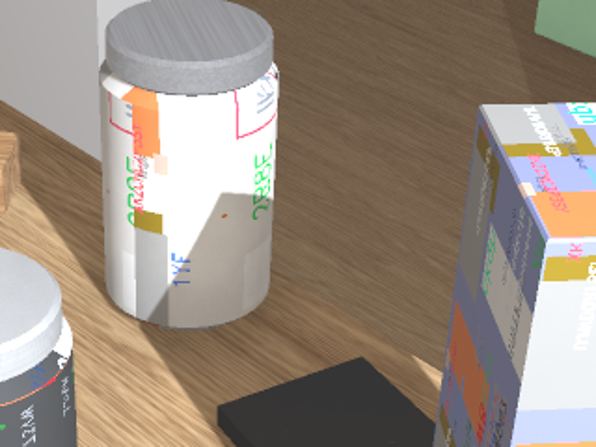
How far is the spot at pixel column 373, row 436 from where the picture was taken? [cm] Digits only.
Answer:
56.5
Is it the spot at pixel column 328, row 149 or the spot at pixel column 297, row 341 that's farther from the camera?
Answer:
spot at pixel column 328, row 149
What's the camera depth reading for the spot at pixel column 386, row 382? [cm] Digits only.
Answer:
59.6
For the spot at pixel column 53, row 433 and the spot at pixel column 56, row 105, which is farther from the camera?
Answer:
spot at pixel column 56, row 105
